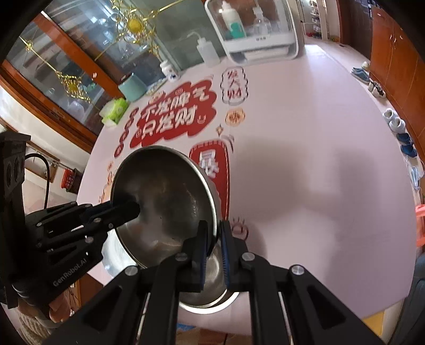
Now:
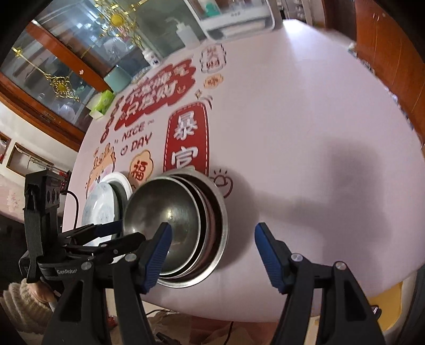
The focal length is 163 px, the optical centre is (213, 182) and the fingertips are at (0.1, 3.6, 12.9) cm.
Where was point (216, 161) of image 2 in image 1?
[235, 210]
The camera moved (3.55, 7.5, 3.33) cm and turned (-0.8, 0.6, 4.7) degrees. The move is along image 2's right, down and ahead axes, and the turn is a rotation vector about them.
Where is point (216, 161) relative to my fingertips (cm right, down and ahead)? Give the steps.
In image 1: (235, 210)
Lens distortion: small
With the camera's turn undone = (235, 210) rotated by (0.8, -0.6, -4.7) degrees = (235, 206)
Shift in y = 206 - 161 = 45 px
Pixels from centre = 206 - 182 = 24 px
Depth = (focal length · move down - pixels from centre · move ahead) / shift = (163 · 7.5 - 24 · 3.33) / 45 = (1222.5 - 79.92) / 45 = 1142.58 / 45 = 25.4 cm
Right of the camera = (x - centre x) · depth / focal length = (216 - 213) · 25.4 / 163 = 0.5 cm
Down from the camera = (y - centre y) · depth / focal length = (161 - 182) · 25.4 / 163 = -3.3 cm
From the fingertips = (right, down, depth) - fingertips = (0.5, -3.3, 25.4) - (0.1, 3.6, 12.9) = (0.4, -6.9, 12.5) cm
Would closing now pinch that exact spot? no
